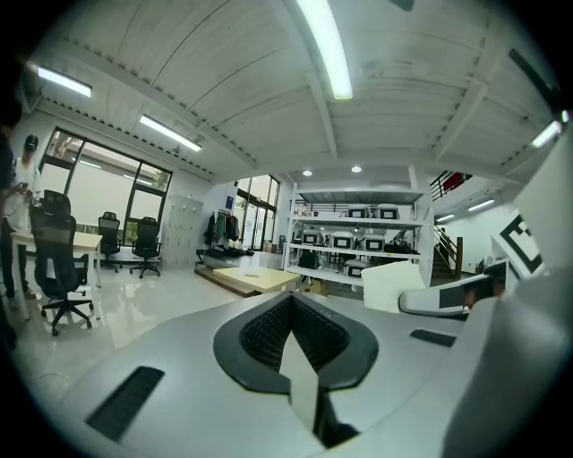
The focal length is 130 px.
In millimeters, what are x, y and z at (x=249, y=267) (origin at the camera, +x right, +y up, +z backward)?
(-448, -443, -1443)

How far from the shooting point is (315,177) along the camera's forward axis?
7504mm

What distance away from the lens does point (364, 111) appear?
135.5cm

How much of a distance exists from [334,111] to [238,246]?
5077 millimetres

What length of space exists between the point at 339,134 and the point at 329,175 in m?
5.406

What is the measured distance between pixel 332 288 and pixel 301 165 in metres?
2.470

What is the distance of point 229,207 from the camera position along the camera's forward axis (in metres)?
4.717

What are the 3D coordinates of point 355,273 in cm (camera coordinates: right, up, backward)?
(92.2, -63.9, -172.1)

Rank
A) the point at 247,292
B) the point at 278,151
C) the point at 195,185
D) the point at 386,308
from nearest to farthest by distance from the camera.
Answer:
1. the point at 386,308
2. the point at 247,292
3. the point at 278,151
4. the point at 195,185

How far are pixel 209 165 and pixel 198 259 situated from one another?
2.837m

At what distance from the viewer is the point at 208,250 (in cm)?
394.0

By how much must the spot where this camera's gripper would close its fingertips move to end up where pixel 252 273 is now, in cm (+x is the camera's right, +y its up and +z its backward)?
(-34.4, -36.9, -107.5)

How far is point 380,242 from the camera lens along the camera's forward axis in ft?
5.336

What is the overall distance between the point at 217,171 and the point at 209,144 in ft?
4.439

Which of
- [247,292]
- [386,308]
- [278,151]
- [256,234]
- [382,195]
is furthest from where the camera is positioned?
[256,234]

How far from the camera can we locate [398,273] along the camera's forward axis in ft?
0.488

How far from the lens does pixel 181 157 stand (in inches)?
111.44

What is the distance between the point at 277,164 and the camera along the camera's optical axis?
9.585 ft

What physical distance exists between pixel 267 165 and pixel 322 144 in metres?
1.404

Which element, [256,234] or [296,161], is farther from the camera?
[256,234]

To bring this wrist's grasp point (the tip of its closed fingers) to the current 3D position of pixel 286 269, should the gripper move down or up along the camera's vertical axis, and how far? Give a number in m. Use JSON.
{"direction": "down", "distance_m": 0.569}

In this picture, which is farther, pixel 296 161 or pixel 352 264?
pixel 296 161

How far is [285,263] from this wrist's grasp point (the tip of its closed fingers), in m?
1.905

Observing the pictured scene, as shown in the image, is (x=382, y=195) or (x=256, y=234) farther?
(x=256, y=234)

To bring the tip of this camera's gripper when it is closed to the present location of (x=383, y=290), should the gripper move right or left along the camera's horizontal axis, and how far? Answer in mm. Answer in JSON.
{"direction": "right", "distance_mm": 114}

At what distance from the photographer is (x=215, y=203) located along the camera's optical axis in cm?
416.8

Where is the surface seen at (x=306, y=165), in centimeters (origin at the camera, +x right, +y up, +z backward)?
(35.1, 126.7, -262.4)
